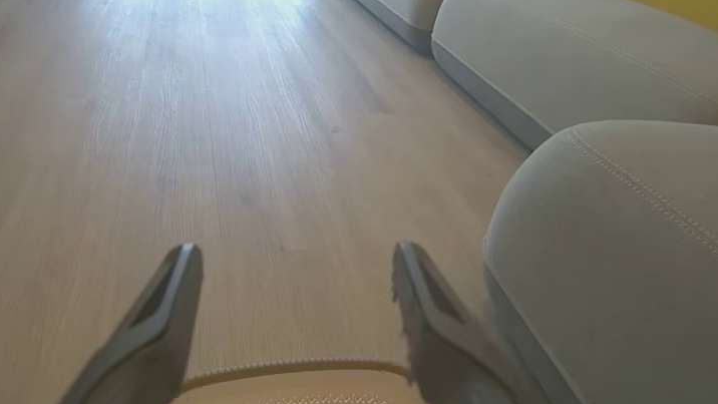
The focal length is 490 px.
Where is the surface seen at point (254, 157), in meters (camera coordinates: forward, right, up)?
(1.103, -0.239, 0.101)

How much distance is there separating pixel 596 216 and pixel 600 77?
657 mm

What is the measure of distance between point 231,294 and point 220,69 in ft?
3.109

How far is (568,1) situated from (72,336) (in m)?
1.388

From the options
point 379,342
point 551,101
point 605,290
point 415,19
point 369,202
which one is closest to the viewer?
point 605,290

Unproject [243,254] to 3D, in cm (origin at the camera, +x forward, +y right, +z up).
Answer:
(83.4, -20.0, -9.0)

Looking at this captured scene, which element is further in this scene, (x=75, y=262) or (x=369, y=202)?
(x=369, y=202)

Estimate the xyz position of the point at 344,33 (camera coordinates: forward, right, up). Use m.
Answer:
(2.015, -0.063, 0.690)

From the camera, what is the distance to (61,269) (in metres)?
0.726

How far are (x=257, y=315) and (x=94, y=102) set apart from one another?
2.609 feet

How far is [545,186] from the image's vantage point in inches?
25.46

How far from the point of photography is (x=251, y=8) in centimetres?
210.0

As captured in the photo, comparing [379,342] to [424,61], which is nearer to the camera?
[379,342]

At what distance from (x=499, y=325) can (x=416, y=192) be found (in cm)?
40.4

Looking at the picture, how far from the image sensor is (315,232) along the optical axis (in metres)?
0.921

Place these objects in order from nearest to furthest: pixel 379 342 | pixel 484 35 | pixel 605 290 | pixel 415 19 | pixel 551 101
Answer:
pixel 605 290, pixel 379 342, pixel 551 101, pixel 484 35, pixel 415 19

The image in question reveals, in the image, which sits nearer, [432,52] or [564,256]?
[564,256]

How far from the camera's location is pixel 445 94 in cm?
163.8

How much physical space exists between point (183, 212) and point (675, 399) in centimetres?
76.7

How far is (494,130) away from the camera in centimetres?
147.3

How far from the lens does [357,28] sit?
2122 millimetres

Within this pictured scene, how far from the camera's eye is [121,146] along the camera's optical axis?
103.7cm

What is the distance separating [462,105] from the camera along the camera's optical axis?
1.589m
